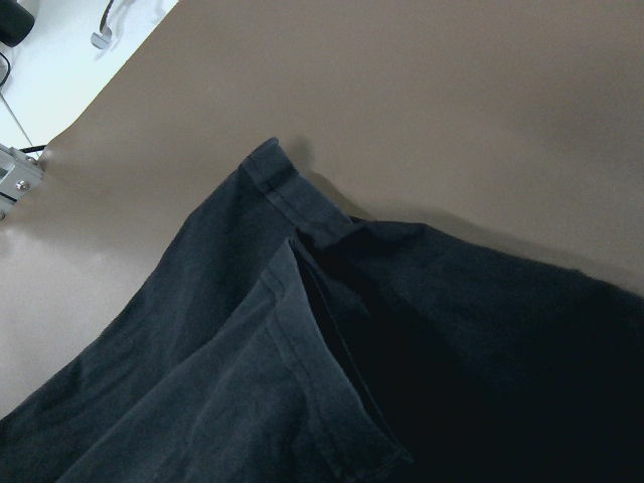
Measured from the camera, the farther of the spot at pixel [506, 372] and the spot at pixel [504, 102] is the spot at pixel [504, 102].
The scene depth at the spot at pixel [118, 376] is 257 mm.
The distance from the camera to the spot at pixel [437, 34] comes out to 268 mm.
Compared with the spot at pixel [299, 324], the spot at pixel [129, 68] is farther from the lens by 212 mm.
